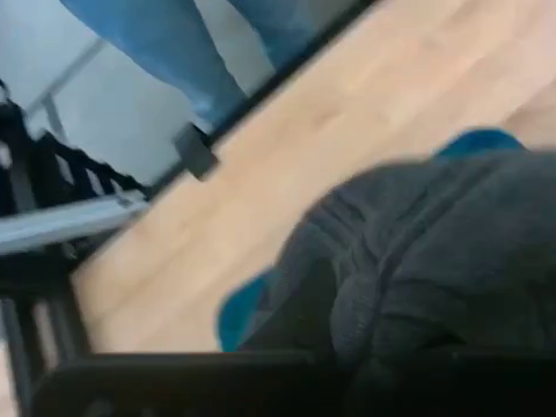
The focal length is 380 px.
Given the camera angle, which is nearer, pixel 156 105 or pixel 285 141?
pixel 285 141

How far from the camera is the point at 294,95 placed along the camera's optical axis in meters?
0.32

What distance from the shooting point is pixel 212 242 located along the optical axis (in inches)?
12.40

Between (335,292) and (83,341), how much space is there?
329 millimetres

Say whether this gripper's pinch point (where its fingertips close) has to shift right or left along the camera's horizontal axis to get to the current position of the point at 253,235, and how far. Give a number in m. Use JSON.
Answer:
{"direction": "left", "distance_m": 0.035}

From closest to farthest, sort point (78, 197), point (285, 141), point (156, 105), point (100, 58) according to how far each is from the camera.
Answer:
point (285, 141) < point (78, 197) < point (156, 105) < point (100, 58)

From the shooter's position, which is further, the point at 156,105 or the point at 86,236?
the point at 156,105

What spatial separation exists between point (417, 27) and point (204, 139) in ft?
0.66

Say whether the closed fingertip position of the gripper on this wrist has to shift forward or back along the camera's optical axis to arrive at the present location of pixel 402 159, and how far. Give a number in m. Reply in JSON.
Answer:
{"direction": "forward", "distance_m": 0.157}

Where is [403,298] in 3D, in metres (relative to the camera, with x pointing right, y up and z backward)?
(0.026, -0.018, -0.076)

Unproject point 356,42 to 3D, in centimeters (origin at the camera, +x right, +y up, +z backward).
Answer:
(6.6, 13.9, -31.2)

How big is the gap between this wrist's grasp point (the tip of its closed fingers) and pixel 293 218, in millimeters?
181

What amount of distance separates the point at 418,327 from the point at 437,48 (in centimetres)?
27.5

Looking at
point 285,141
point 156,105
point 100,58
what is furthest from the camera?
point 100,58

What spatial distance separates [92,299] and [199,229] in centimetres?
12.8

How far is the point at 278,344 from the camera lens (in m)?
0.06

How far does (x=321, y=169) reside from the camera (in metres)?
0.29

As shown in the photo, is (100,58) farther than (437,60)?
Yes

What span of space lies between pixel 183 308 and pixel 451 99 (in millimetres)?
260

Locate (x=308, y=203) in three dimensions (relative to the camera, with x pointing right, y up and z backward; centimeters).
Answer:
(2.4, 0.4, -28.8)

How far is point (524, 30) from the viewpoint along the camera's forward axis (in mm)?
254

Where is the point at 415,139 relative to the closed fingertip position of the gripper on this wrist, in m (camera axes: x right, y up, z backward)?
(0.083, 0.069, -0.157)

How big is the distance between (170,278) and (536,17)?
13.41 inches

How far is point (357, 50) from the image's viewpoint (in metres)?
0.31

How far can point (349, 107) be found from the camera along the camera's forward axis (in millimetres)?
296

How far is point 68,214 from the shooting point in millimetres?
342

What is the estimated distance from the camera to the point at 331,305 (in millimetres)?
75
